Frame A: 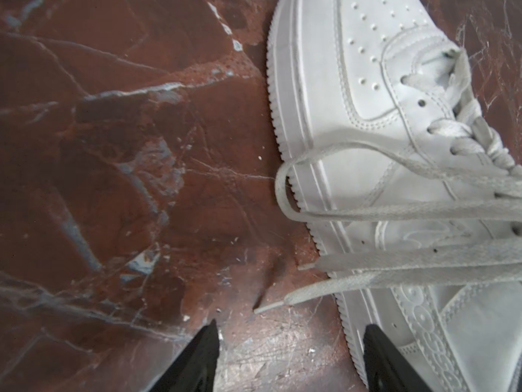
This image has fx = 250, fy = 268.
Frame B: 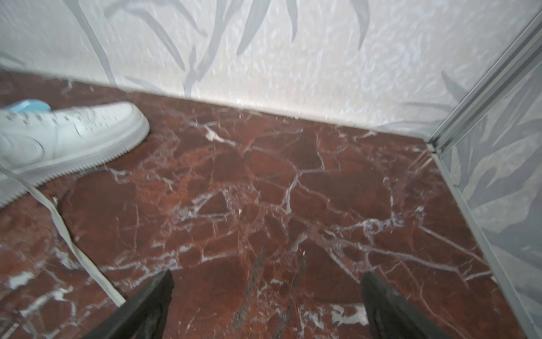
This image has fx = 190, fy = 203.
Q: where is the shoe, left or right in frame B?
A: left
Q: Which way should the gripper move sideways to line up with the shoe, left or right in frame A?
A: right
